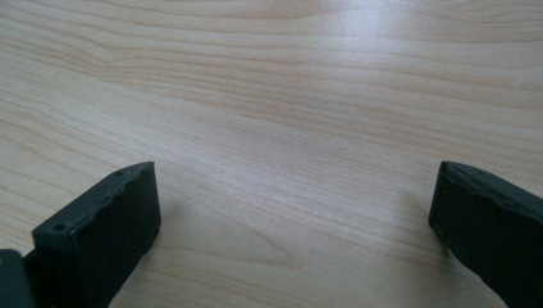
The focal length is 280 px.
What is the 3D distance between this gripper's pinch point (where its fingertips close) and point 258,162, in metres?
0.015

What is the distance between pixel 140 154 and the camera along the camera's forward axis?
10.9 centimetres

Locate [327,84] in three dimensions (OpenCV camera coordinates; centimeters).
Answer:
(2.5, -3.2, 12.4)

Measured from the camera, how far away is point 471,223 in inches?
2.77

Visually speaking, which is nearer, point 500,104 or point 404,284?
point 404,284

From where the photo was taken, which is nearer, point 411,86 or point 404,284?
point 404,284

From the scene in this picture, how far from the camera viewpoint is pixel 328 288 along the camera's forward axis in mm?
88

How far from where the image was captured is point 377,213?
0.324 feet

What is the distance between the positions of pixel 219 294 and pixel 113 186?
0.047 m

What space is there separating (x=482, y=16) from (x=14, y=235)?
0.228 metres

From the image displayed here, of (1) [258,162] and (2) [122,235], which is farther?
(1) [258,162]

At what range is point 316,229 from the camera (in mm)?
97

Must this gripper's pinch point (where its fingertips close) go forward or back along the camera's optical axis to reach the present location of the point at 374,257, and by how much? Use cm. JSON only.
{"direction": "back", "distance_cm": 2.0}

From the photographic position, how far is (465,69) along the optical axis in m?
0.128

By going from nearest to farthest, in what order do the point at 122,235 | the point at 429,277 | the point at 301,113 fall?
1. the point at 122,235
2. the point at 429,277
3. the point at 301,113

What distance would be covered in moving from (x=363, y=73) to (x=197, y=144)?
80 millimetres

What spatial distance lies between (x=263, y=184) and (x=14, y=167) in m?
0.097

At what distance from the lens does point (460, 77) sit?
126 mm

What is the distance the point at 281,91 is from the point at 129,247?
0.083m

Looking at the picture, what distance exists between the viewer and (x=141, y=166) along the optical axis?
0.079m

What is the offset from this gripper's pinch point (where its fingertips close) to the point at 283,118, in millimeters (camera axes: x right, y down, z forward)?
(-3, -23, 4)

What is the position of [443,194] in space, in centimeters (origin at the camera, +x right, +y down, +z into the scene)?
(5.0, 1.1, 8.0)

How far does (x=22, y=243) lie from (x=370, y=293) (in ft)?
0.388

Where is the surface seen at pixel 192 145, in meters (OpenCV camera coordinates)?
(-0.031, -0.004, 0.111)

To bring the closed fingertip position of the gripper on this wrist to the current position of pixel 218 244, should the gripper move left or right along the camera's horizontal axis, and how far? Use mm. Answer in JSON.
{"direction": "left", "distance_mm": 27}

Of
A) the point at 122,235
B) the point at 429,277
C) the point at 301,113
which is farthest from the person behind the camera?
the point at 301,113

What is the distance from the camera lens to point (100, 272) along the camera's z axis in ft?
0.203
